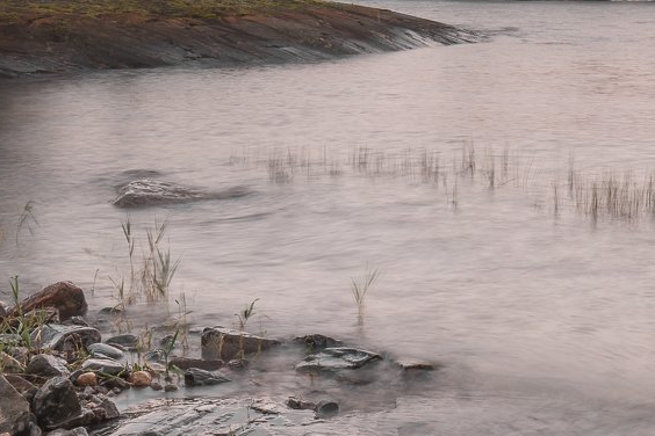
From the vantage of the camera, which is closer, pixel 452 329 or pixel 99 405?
pixel 99 405

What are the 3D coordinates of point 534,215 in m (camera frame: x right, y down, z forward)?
(3.67, -0.04, 15.13)

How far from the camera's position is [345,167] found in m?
20.3

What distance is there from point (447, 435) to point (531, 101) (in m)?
26.0

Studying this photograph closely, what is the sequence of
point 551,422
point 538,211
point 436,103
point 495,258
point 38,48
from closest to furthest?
point 551,422, point 495,258, point 538,211, point 436,103, point 38,48

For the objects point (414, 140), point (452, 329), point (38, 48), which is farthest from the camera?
point (38, 48)

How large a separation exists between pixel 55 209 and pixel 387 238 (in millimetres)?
6560

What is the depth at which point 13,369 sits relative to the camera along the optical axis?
26.4 ft

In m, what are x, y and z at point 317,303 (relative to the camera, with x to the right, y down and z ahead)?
(-0.10, 1.05, 11.11)

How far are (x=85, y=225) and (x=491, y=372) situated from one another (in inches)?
356

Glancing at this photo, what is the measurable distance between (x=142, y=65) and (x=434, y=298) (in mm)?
32591

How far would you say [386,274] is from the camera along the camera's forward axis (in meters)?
12.3

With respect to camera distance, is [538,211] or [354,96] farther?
[354,96]

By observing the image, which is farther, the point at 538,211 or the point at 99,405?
the point at 538,211

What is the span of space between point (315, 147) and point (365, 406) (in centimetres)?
1560

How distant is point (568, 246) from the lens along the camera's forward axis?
13.2m

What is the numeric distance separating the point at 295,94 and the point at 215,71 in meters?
8.09

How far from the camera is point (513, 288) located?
37.6 feet

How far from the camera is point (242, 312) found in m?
10.7

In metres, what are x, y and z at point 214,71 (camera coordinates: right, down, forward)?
(-5.11, -6.79, 40.87)

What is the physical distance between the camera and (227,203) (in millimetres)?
17053

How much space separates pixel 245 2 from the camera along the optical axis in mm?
49832

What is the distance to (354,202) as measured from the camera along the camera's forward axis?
55.1 ft
